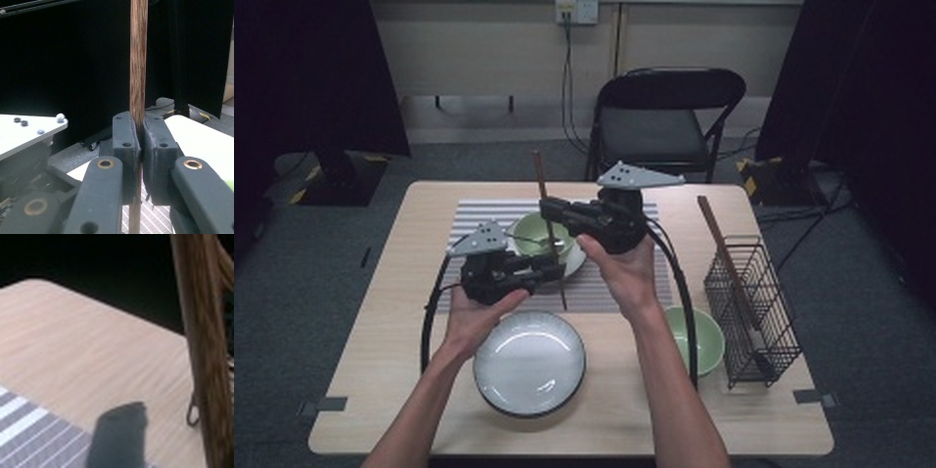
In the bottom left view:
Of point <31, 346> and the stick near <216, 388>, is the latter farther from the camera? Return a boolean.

false

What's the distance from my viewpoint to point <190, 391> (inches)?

19.4 inches

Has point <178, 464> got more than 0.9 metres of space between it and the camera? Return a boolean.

false

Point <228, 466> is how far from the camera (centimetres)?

8.9 centimetres

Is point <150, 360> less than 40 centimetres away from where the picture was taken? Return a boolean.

false

